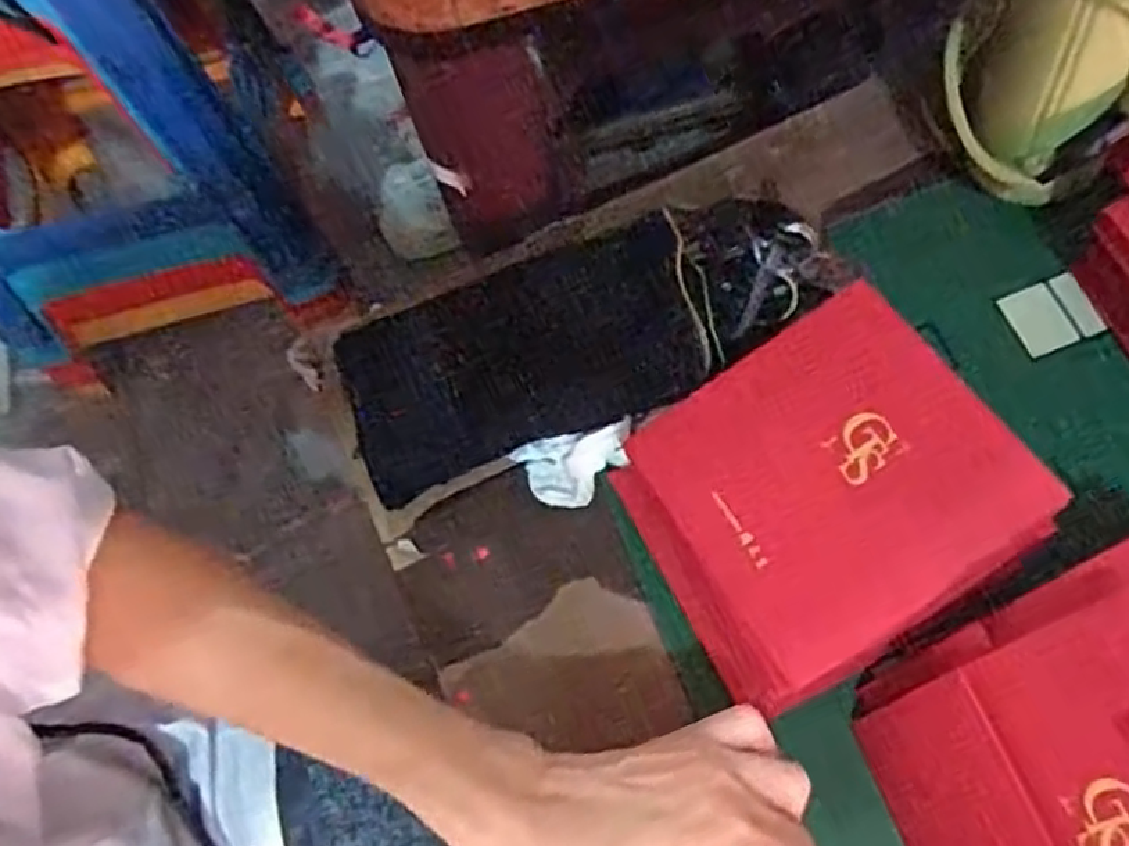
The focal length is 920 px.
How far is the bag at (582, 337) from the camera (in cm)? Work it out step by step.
Edge pixels: (354, 431), (825, 254)
Actual span ≈ 26.4 cm
Apparent span = √((825 − 354)² + (431 − 254)²) = 503 px
Distance from the camera = focal length × actual span ÷ apparent span = 920 × 26.4 ÷ 503 = 48.3 cm
